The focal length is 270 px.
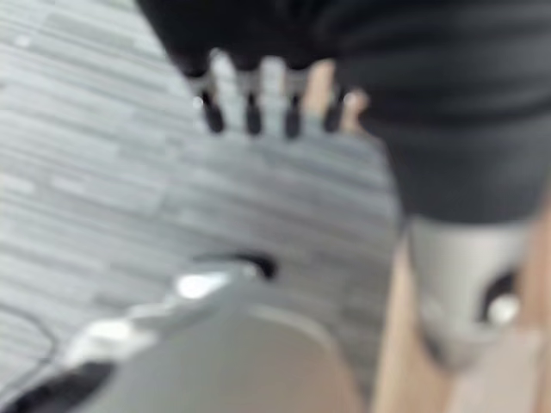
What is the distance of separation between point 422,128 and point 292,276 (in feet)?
1.700

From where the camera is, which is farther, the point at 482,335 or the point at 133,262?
the point at 133,262

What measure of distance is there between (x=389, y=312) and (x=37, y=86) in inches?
36.31

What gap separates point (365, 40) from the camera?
83 mm

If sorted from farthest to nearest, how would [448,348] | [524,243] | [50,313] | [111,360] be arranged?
1. [50,313]
2. [448,348]
3. [111,360]
4. [524,243]

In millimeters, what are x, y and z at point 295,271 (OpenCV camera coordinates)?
(31, 109, 594)

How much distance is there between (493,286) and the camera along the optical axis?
144 mm

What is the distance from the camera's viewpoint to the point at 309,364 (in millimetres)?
172

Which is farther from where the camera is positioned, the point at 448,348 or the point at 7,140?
the point at 7,140

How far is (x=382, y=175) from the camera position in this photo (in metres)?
0.661

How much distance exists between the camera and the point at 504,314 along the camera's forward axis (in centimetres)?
15.3

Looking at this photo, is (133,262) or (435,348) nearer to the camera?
(435,348)

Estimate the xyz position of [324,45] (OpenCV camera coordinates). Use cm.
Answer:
(1.3, -5.2, 8.0)

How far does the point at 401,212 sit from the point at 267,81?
0.628 meters

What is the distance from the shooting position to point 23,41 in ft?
1.946

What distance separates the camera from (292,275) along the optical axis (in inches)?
23.27

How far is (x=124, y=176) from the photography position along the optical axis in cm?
57.5

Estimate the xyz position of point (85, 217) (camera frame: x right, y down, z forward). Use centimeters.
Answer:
(-40.2, -1.0, 55.5)

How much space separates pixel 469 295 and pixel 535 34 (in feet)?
0.420

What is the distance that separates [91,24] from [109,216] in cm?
46.1

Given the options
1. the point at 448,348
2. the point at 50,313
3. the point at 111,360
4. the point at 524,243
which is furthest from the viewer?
the point at 50,313

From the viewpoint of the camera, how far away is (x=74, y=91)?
59.0cm

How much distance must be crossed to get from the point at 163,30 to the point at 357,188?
1.977 feet
